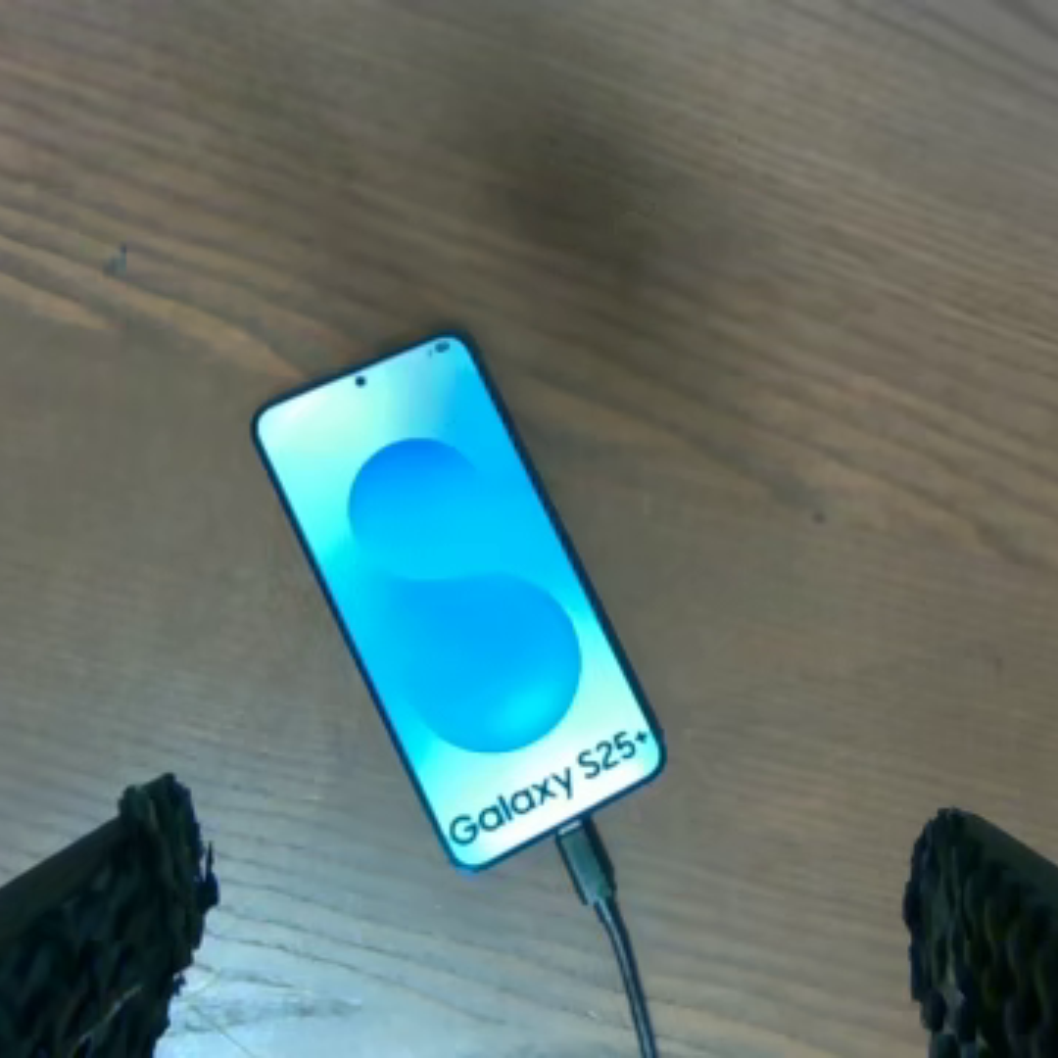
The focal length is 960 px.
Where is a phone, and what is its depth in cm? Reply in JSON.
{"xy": [421, 515], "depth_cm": 30.1}
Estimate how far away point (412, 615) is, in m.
0.296
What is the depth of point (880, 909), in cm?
31.7
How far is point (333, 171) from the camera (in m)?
0.323
